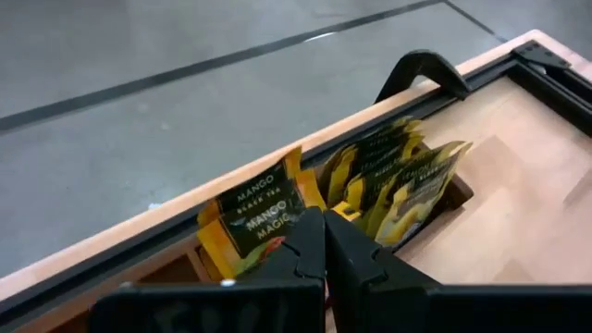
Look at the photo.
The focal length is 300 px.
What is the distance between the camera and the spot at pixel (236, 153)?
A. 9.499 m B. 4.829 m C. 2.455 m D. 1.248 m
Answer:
D
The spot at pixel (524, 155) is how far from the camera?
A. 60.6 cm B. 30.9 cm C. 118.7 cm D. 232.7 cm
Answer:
B
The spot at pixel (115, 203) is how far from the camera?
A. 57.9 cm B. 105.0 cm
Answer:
B
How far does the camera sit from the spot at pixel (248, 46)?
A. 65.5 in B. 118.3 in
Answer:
A
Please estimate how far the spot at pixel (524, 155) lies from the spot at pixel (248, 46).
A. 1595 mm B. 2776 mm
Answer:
A
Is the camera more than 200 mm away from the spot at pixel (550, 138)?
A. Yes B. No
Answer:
A
